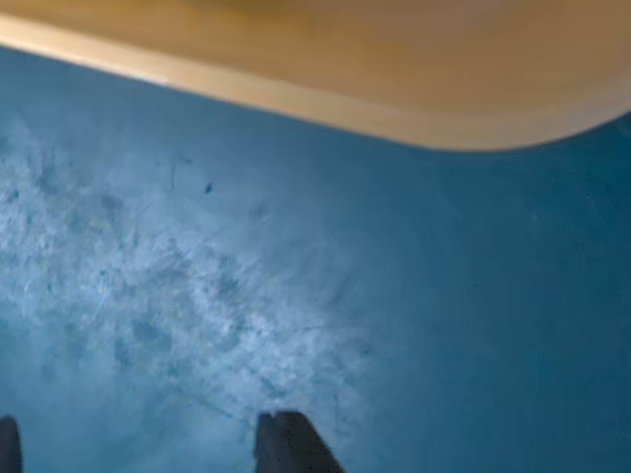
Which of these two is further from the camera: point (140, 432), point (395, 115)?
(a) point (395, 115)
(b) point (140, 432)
(b)
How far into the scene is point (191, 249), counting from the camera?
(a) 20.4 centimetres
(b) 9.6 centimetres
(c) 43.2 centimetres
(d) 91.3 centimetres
(a)
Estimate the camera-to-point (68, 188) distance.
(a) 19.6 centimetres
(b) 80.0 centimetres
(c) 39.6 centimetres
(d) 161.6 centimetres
(a)
